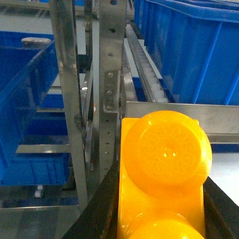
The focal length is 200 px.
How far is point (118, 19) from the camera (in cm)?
37.8
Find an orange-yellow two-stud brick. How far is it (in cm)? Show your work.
Location: (166, 155)
Endpoints: (119, 173), (207, 177)
Apparent span = √((207 − 119)² + (177 − 173)²) = 88 px
Physical span ≈ 3.1 cm
Distance = focal length × physical span / apparent span = 200 × 3.1 / 88 = 7.0 cm
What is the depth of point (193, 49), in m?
0.323
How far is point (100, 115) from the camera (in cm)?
54.9
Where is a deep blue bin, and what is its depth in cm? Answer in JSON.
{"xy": [0, 99], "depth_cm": 40.9}
